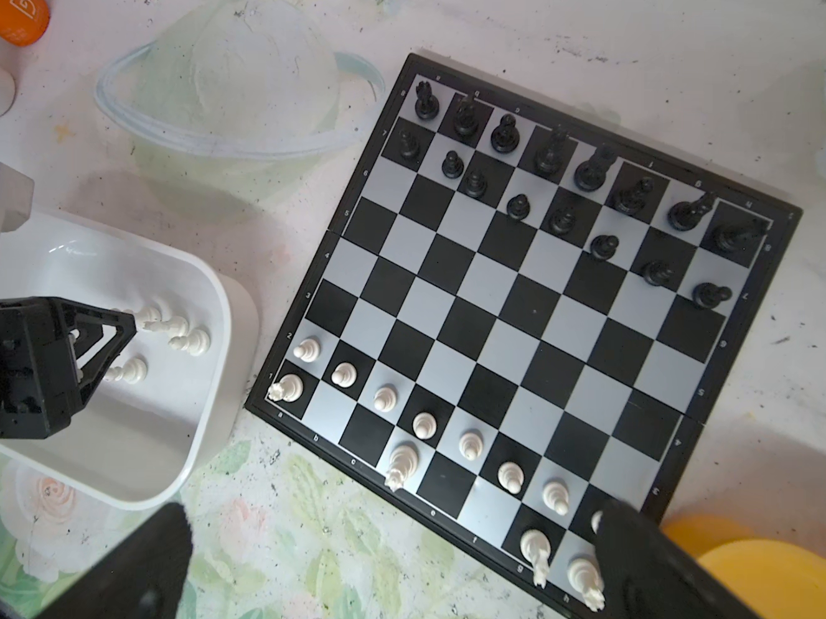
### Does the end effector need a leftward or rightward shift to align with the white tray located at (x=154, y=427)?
left

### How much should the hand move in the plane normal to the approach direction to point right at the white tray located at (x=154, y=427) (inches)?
left by 7.7 and down by 6.5

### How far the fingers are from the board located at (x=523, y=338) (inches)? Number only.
8.4

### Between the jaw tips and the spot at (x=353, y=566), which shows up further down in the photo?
the spot at (x=353, y=566)

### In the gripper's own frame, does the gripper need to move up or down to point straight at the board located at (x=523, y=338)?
down

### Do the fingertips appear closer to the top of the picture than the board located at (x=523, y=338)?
no

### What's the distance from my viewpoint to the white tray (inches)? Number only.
13.7

